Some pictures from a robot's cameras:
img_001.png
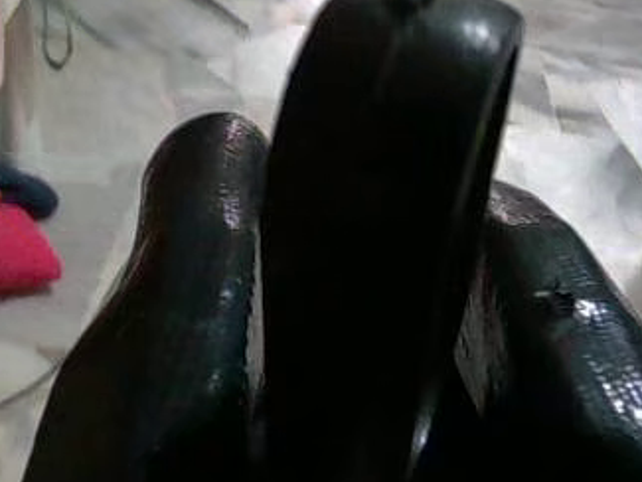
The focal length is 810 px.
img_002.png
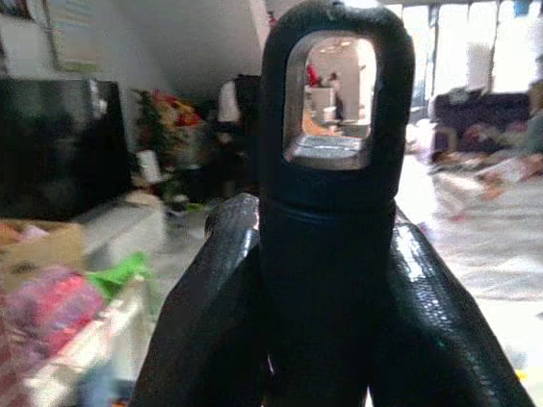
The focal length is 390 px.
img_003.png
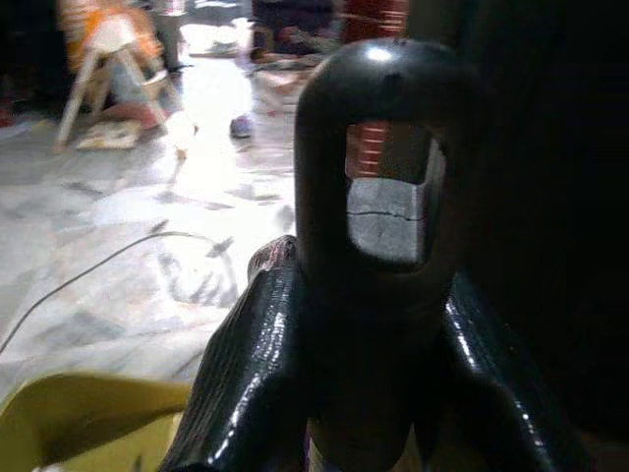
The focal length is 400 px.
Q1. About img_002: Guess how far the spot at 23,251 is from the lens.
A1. The depth is 38.6 inches.

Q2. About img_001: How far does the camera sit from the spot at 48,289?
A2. 41.9 inches, roughly.

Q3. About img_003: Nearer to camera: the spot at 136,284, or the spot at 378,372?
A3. The spot at 378,372, I think.

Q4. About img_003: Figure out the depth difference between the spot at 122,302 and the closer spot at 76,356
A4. About 6.8 inches.

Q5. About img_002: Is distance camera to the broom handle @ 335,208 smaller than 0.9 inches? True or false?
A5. false

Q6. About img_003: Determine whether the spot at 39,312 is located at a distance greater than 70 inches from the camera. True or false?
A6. false

